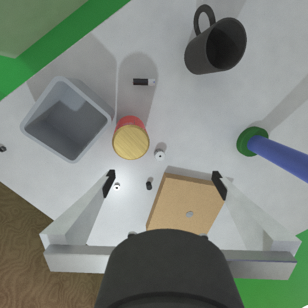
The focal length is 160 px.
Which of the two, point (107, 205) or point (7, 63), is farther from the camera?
point (7, 63)

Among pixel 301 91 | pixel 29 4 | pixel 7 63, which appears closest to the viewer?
pixel 301 91

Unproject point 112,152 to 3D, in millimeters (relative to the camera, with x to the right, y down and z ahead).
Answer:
(-112, -4, 424)

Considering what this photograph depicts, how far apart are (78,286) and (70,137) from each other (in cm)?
58.5

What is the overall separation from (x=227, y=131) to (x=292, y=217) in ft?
1.75

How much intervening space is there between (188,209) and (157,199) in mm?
112

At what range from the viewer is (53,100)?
0.32 metres

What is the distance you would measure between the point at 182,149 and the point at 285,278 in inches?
14.82

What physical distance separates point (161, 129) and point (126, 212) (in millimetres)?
293

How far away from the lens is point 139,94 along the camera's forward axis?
0.38 metres

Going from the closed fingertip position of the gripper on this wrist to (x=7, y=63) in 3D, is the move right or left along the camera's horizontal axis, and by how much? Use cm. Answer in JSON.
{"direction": "left", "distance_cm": 78.8}

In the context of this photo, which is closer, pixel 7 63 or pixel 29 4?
pixel 29 4

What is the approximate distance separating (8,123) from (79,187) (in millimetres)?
222

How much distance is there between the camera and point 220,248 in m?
0.67

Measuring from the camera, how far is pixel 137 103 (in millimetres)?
384

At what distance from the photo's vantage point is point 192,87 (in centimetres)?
38.7

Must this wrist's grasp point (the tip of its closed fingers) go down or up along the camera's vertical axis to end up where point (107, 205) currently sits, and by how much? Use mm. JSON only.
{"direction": "down", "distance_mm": 138}

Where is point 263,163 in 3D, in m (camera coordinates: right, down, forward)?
(0.361, 0.030, 0.516)

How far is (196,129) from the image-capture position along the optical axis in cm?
43.4

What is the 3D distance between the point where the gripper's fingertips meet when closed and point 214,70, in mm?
232

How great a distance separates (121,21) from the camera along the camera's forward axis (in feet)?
1.04

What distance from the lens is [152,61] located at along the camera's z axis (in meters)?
0.35

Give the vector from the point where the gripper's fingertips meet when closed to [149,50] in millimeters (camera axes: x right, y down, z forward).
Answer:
(-20, -249, 169)

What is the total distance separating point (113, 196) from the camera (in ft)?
1.57

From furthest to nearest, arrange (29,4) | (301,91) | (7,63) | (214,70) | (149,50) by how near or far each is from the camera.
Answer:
(7,63)
(29,4)
(301,91)
(149,50)
(214,70)

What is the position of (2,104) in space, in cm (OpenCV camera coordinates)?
(-33.1, -10.9, 34.2)
